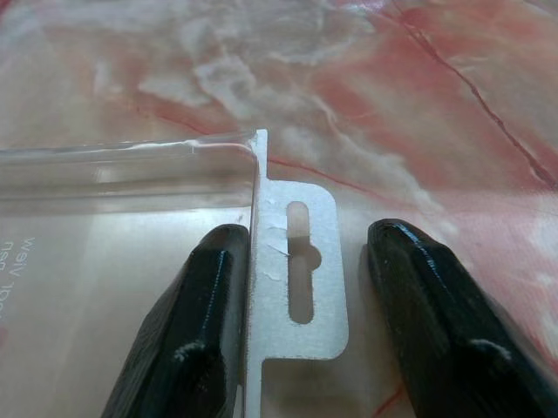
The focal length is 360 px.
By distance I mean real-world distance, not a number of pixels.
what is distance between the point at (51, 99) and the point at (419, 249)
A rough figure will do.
0.17 metres or so.

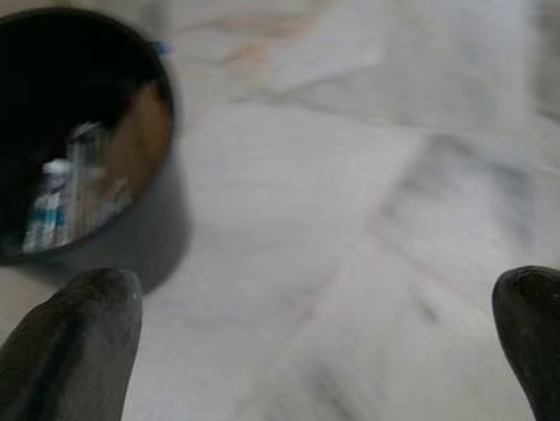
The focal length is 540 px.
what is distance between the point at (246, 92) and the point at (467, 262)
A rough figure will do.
0.41 metres or so.

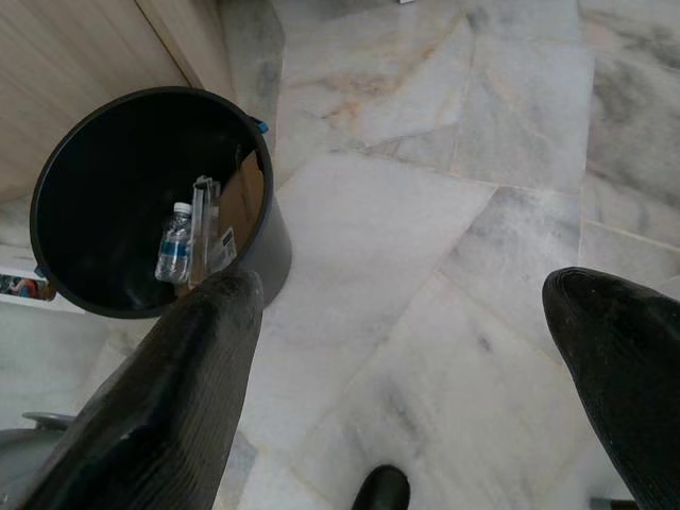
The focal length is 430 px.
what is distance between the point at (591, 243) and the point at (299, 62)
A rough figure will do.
0.63 metres or so.

